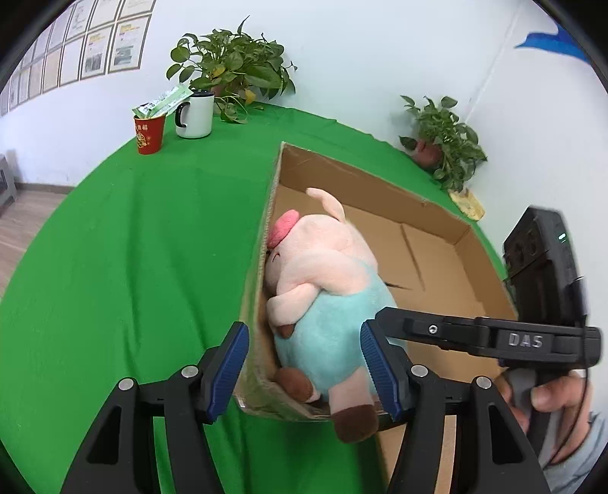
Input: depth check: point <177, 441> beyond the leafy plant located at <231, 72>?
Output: No
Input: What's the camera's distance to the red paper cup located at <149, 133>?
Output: Approximately 34 cm
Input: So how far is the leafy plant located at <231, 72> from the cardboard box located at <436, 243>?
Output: Approximately 79 cm
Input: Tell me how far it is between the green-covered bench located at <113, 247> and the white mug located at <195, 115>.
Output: Approximately 37 cm
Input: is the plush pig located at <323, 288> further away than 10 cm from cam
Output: Yes
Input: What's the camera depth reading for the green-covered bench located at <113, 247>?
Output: Approximately 22 cm
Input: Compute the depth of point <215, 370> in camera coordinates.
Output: Approximately 7 cm
